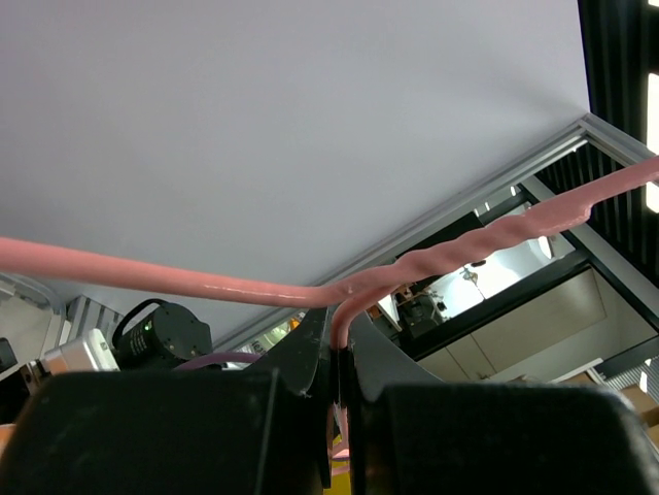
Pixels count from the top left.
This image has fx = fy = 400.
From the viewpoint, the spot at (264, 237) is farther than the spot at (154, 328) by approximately 403 millimetres.
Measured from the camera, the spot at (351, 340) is 97 millimetres away.
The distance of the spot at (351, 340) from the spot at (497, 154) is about 743 millimetres.
